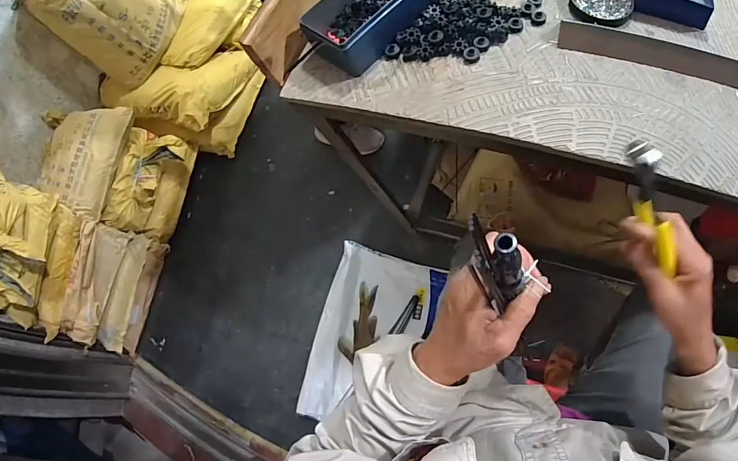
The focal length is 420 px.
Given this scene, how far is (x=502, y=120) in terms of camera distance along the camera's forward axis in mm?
423

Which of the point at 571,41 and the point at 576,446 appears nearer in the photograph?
the point at 576,446

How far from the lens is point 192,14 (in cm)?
134.4

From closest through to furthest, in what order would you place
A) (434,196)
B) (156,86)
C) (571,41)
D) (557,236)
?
(571,41) → (557,236) → (434,196) → (156,86)

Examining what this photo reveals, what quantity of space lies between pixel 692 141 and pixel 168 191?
1.507m

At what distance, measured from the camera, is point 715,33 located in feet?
1.185

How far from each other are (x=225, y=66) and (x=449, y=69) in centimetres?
112.1

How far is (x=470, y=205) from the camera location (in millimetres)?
1057

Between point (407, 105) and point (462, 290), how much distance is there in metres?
0.254

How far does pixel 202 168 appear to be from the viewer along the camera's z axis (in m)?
1.507

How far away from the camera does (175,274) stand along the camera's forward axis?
1445 mm

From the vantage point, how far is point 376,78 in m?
0.484

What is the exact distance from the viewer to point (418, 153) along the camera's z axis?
4.316ft

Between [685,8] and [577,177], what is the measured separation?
0.585 meters

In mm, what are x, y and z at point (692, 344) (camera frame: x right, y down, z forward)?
(270, 104, 271)

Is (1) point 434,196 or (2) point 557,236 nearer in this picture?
(2) point 557,236

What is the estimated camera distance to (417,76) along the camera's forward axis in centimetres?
47.0

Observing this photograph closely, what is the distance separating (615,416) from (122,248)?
142.8 centimetres

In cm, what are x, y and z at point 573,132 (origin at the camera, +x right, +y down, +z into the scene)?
(21.1, -10.2, 39.2)

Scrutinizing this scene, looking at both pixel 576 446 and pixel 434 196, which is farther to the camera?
pixel 434 196

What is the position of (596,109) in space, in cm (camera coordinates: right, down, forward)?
(24.2, -13.0, 39.2)

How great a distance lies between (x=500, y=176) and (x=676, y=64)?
2.151 feet

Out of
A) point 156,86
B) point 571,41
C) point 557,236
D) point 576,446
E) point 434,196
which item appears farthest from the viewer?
point 156,86
